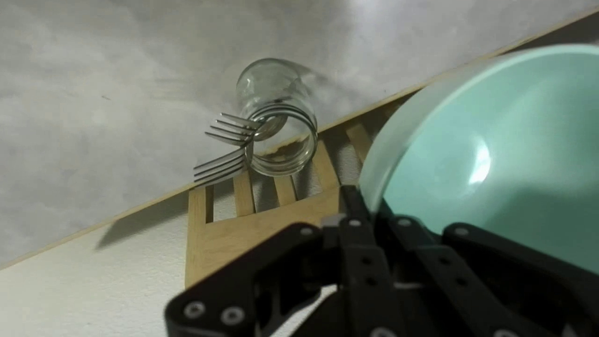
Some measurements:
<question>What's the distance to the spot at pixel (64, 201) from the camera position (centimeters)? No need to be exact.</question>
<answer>47 cm</answer>
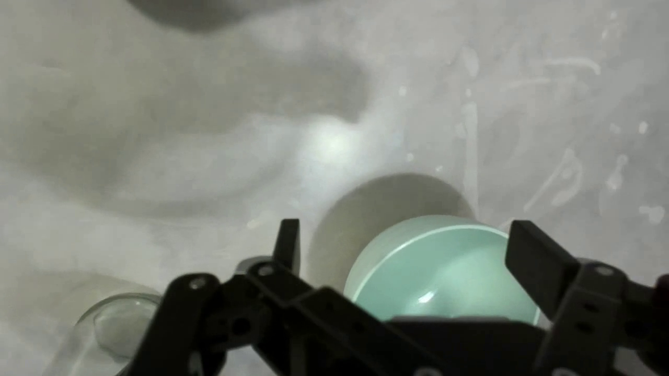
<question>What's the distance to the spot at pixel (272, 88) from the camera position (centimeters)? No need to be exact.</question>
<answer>27 cm</answer>
